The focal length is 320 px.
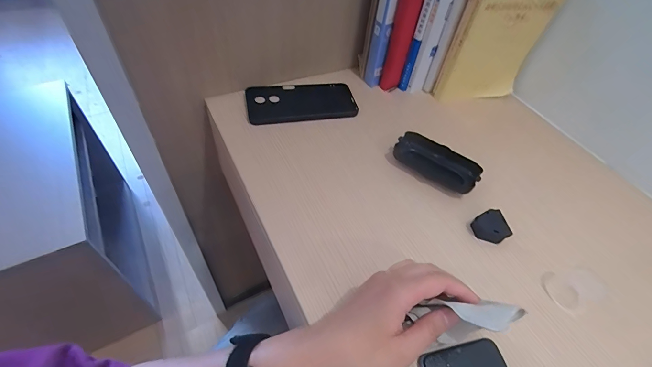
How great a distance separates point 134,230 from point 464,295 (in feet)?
4.183

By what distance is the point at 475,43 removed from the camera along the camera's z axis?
475mm

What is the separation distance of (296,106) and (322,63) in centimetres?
11.6

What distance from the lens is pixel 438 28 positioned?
47.8 cm

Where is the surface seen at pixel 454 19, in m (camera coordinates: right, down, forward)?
(0.188, -0.240, 0.473)

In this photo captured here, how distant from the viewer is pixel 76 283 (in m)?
0.672

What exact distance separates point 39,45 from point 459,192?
2035mm

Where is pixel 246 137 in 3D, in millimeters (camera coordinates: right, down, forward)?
(-113, -66, 462)

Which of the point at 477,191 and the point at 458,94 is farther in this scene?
the point at 458,94

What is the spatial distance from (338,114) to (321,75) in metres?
0.113

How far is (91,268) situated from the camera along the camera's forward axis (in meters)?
0.672

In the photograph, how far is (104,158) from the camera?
1.165m

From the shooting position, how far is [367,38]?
1.709 ft

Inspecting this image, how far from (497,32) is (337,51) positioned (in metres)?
0.247

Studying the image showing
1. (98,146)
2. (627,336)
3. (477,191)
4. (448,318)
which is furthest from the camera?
(98,146)

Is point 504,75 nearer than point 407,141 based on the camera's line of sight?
No

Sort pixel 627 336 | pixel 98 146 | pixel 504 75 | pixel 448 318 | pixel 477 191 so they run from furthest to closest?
pixel 98 146, pixel 504 75, pixel 477 191, pixel 627 336, pixel 448 318

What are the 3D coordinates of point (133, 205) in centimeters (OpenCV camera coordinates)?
(-73.2, 8.5, 122.9)

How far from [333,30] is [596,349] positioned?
53.2cm

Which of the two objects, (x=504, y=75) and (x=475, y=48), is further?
(x=504, y=75)

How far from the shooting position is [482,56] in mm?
496

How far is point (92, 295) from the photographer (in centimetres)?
71.2

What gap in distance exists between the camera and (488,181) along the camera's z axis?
0.446m
